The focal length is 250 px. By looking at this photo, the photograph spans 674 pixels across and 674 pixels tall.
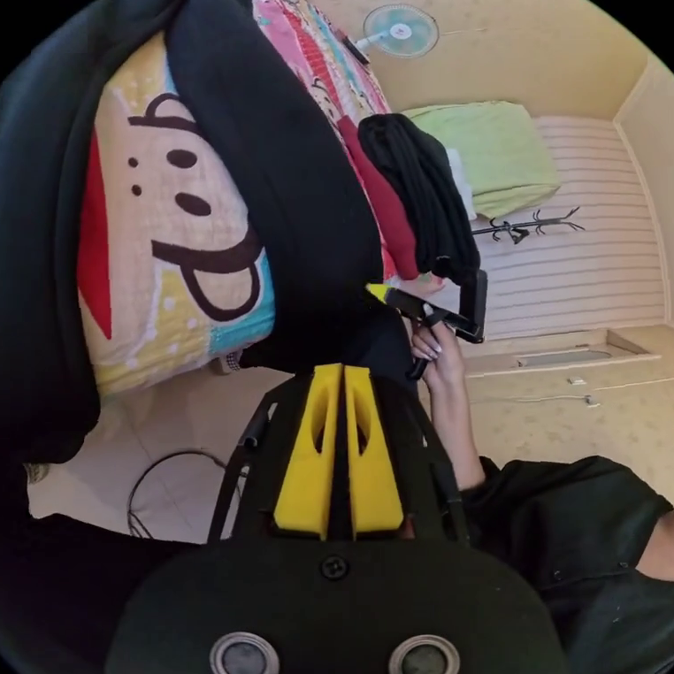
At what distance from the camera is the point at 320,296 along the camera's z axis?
0.263 metres

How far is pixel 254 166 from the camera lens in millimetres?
181

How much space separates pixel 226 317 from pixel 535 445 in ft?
3.616

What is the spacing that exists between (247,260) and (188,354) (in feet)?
0.274

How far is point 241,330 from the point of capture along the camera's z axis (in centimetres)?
20.3

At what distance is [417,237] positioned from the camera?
47.8cm

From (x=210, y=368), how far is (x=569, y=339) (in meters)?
2.915

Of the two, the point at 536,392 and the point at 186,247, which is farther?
the point at 536,392

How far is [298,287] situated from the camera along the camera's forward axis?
236 millimetres

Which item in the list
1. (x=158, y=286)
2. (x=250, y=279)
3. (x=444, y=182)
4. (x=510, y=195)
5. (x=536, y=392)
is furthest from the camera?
(x=510, y=195)

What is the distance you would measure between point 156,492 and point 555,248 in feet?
10.640

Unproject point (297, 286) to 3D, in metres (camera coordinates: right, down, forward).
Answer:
(-0.037, -0.049, 0.235)

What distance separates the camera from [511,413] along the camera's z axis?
40.20 inches

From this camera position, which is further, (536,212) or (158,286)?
(536,212)

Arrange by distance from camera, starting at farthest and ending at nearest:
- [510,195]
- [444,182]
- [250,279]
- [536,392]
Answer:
1. [510,195]
2. [536,392]
3. [444,182]
4. [250,279]

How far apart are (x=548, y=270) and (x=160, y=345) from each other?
2881mm

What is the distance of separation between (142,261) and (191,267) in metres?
0.034

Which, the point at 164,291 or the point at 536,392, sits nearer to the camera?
the point at 164,291

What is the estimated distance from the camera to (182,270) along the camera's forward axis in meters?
0.141

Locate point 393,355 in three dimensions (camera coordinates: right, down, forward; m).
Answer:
(0.102, 0.031, 0.444)

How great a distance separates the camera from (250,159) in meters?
0.178

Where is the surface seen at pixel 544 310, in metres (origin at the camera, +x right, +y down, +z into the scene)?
(2.074, -0.353, 1.991)

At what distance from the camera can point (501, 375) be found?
1564mm
